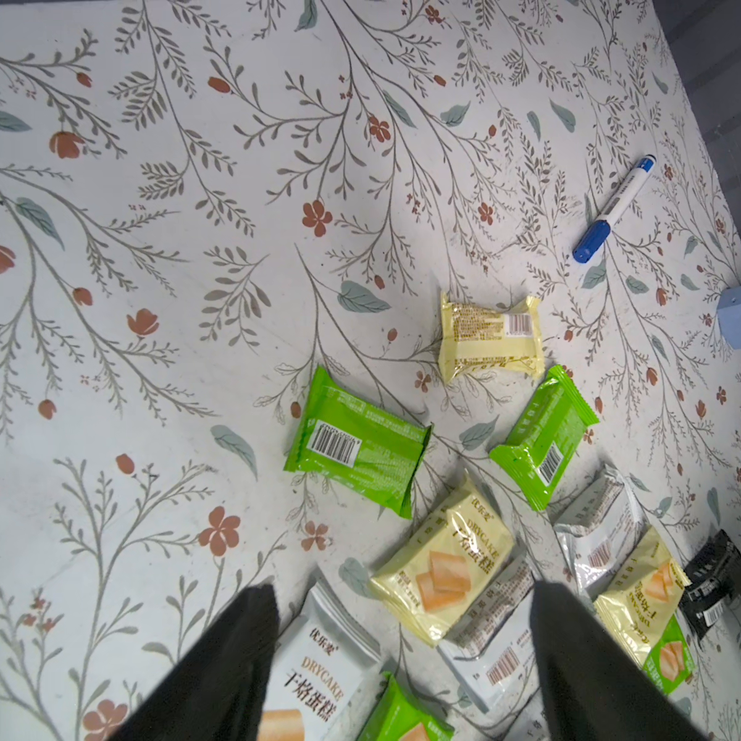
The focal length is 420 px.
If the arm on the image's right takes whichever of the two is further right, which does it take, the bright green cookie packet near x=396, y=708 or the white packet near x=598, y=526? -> the white packet
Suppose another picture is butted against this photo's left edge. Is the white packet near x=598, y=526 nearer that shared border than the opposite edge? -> no
